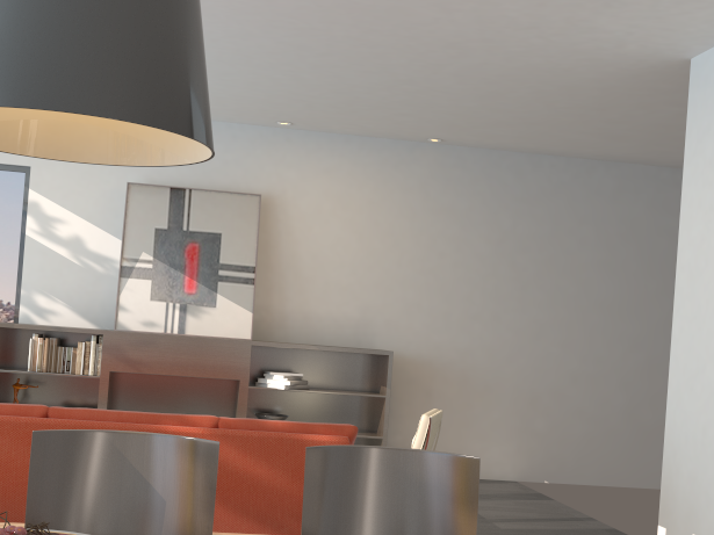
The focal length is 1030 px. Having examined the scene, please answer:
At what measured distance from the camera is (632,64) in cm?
675

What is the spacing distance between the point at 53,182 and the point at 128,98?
25.8ft

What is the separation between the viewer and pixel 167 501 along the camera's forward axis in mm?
2677

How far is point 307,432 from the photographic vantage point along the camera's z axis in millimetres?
4730

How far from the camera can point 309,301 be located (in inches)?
377

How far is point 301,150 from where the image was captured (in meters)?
9.64

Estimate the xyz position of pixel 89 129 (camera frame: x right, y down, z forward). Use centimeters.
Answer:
(-58, -30, 226)

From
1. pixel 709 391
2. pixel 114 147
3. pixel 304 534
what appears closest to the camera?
pixel 114 147

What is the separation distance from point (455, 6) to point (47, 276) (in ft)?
16.3

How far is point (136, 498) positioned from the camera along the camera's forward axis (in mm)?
2686

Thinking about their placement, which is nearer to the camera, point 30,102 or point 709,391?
point 30,102

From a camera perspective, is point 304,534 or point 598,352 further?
point 598,352

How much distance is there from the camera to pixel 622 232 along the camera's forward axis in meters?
10.1

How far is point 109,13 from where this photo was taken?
1782mm

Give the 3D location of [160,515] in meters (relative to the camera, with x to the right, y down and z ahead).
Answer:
(-0.52, 0.66, 2.67)

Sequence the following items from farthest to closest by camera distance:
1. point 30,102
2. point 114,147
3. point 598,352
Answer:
point 598,352 > point 114,147 > point 30,102

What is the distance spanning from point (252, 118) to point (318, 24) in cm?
302

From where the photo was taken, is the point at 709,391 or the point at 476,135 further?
the point at 476,135

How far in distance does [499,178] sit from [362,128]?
4.88 ft

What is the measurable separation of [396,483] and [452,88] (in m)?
5.29

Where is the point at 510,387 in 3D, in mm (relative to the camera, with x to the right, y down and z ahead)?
(1465, 1146, 9849)

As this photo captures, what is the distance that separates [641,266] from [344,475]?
7.89 meters

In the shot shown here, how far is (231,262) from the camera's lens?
9.23 metres
